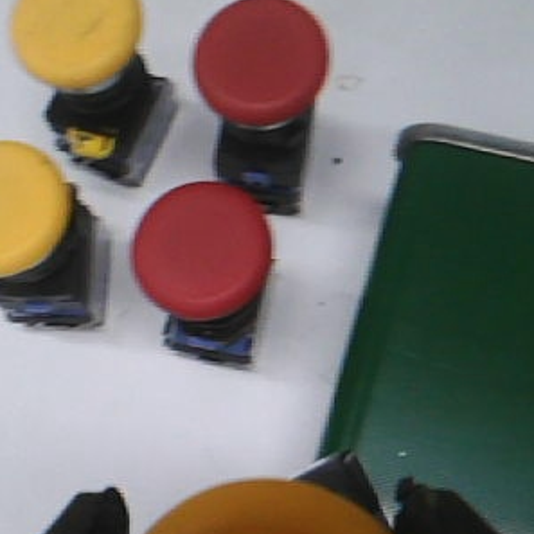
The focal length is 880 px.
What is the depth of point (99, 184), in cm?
32.3
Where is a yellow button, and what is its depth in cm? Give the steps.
Position in the image: (2, 198)
Endpoints: (1, 142), (1, 275)
Size in pixels = 275 - 142 = 133 px
Actual size ≈ 3.7 cm
Distance from the camera = focal length * actual size / size in pixels = 880 * 3.7 / 133 = 24.5 cm
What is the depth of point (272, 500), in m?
0.099
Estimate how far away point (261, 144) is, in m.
0.273
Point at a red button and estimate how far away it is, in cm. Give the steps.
Position in the image: (263, 51)
Endpoints: (195, 61), (326, 61)
Size in pixels = 326 - 195 = 131 px
Actual size ≈ 3.6 cm
Distance from the camera = focal length * actual size / size in pixels = 880 * 3.6 / 131 = 24.2 cm
